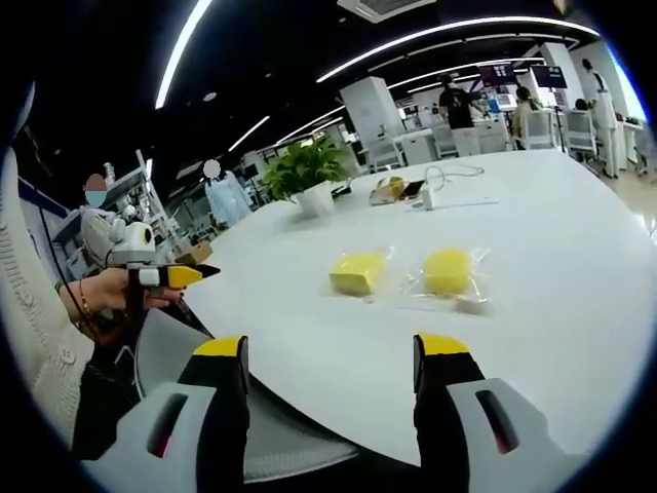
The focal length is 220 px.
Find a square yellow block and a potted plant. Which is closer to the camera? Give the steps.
Square yellow block: at (356, 272), depth ≈ 37.8 cm
Potted plant: at (300, 177), depth ≈ 82.4 cm
Depths: 37.8 < 82.4
Closer to the camera: square yellow block
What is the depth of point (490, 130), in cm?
201.1
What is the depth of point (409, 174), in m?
0.971
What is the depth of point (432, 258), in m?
0.322
